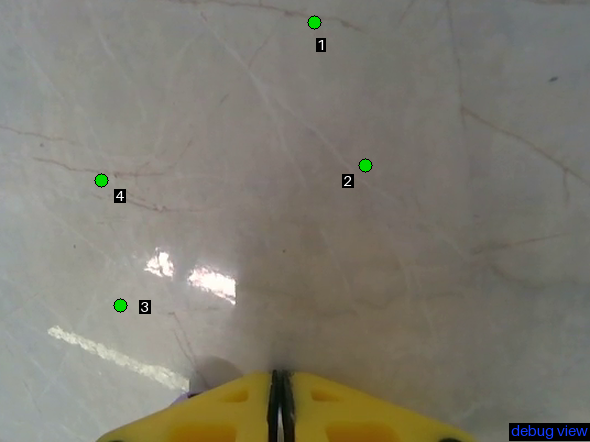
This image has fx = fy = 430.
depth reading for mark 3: 9.3 centimeters
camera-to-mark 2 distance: 7.2 centimeters
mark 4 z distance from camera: 8.3 centimeters
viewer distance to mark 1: 6.6 centimeters
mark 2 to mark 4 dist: 5.1 centimeters
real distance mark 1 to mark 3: 6.9 centimeters
